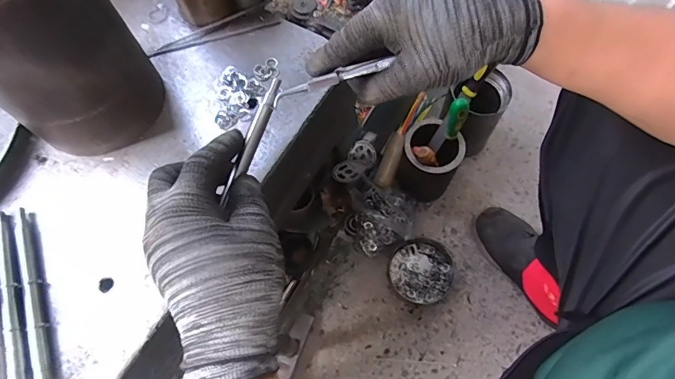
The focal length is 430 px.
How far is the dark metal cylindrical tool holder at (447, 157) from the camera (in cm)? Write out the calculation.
Edge pixels: (442, 120), (401, 190)
True span: about 16.1 cm
Apparent span = sqrt((442 - 401)^2 + (190 - 120)^2) = 81 px
Depth = focal length * true span / apparent span = 430 * 16.1 / 81 = 85.5 cm
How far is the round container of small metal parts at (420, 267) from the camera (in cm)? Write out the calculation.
Edge pixels: (422, 237), (422, 306)
True span: about 13.3 cm
Apparent span = 306 - 237 = 69 px
Depth = focal length * true span / apparent span = 430 * 13.3 / 69 = 82.9 cm
